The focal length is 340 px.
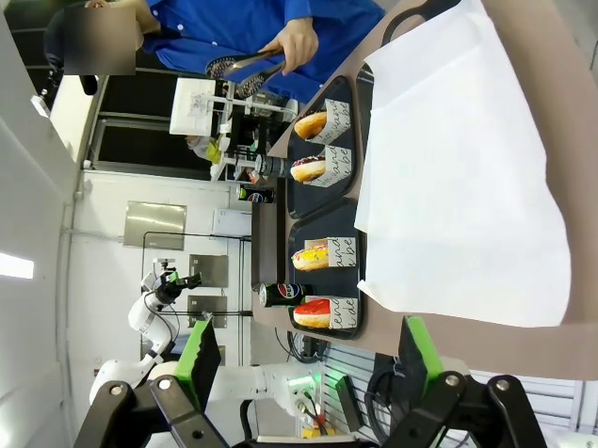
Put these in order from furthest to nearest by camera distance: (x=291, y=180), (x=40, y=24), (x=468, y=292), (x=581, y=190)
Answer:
(x=40, y=24) → (x=291, y=180) → (x=468, y=292) → (x=581, y=190)

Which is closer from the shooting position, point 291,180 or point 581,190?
point 581,190

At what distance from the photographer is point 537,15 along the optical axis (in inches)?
10.58

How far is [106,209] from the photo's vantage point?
3884mm

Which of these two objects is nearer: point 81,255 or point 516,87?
point 516,87

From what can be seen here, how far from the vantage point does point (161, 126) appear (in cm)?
427.6

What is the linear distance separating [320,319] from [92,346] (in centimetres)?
407.5

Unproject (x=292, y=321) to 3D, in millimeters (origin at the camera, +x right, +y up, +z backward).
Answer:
(-16, -242, -823)

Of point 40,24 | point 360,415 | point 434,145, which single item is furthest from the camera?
point 40,24

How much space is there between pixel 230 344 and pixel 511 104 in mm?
4191

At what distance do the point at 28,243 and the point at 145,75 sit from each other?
289.4cm

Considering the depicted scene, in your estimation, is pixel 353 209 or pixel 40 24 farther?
pixel 40 24

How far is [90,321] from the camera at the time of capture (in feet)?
11.561

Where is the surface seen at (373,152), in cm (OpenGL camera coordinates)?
(12.0, 11.6, -53.3)

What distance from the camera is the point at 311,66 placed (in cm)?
77.9

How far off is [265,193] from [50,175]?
325.1 cm

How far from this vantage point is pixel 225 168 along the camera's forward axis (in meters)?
4.277

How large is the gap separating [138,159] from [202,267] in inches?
66.28

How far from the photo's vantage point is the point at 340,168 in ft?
2.103

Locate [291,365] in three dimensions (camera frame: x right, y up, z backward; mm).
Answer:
(-25, -459, -1040)

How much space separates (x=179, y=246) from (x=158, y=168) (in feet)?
3.531

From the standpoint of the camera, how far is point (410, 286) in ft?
1.383

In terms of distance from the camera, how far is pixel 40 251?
2.819m
